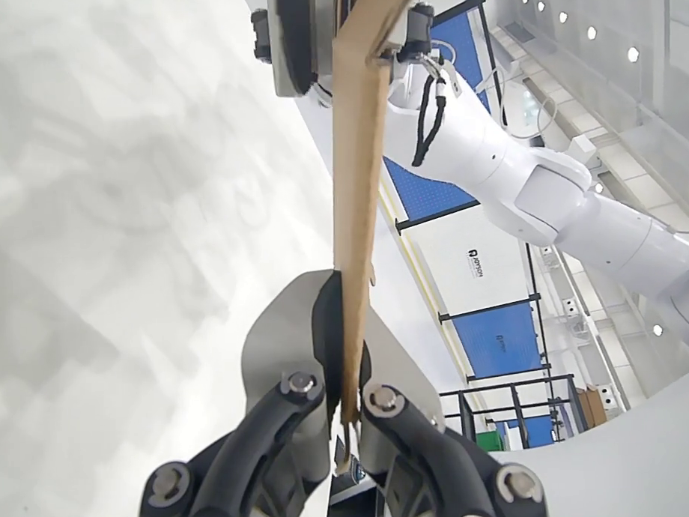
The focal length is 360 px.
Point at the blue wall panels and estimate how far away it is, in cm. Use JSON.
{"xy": [493, 347], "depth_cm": 394.8}
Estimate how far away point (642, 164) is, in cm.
474.9
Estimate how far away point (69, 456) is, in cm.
17.6
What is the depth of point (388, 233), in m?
3.353
